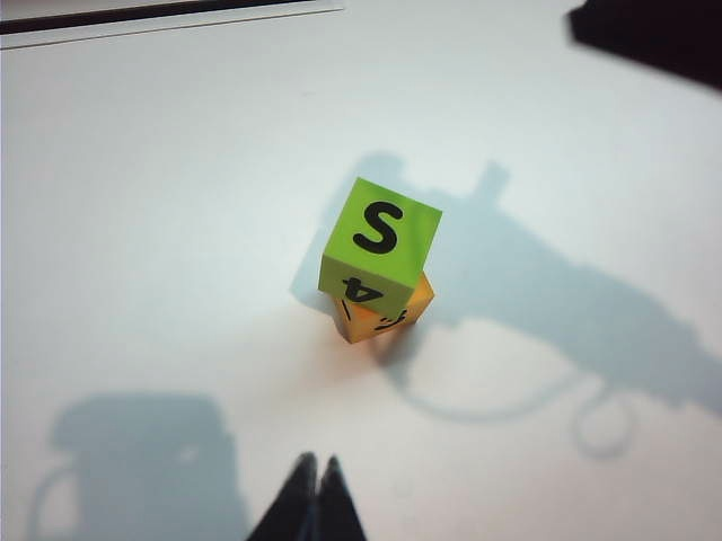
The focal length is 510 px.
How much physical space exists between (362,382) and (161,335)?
5.26 inches

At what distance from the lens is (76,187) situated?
0.36 m

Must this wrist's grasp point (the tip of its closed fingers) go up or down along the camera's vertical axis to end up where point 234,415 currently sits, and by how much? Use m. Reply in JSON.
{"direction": "down", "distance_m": 0.051}

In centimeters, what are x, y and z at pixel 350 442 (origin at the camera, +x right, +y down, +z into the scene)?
(-1.3, 10.7, 32.3)

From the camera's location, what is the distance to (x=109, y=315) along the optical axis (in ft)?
1.09

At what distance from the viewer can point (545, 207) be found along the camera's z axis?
0.42 meters

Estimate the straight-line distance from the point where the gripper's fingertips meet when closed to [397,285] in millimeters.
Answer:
173

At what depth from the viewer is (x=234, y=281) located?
0.35 m

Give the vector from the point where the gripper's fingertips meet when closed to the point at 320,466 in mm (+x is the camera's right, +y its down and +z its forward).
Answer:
(-21, 81, 220)

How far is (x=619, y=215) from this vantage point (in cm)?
42.5

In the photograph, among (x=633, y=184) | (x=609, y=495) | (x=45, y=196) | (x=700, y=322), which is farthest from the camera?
(x=633, y=184)

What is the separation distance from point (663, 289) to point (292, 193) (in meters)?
0.30

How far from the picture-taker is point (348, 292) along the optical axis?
29.2 cm

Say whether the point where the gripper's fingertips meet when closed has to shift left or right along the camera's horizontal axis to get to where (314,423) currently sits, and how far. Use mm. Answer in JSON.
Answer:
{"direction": "left", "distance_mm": 26}

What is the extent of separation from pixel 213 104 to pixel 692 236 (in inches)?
15.97

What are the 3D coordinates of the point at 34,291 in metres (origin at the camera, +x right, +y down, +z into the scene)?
(-0.216, 0.013, 0.330)

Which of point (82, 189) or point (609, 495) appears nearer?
point (609, 495)

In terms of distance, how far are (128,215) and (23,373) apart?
11.9cm

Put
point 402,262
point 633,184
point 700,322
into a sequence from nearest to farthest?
1. point 402,262
2. point 700,322
3. point 633,184

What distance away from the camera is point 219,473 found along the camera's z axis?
30.5cm

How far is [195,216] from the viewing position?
0.37 meters

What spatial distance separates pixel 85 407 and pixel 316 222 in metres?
0.19

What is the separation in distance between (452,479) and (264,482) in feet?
0.38

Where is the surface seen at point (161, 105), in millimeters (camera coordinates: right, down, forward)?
(-162, -130, 400)

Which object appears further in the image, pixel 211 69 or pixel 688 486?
pixel 211 69

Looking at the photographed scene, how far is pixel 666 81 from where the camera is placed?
0.50 m

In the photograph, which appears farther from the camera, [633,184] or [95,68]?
[633,184]
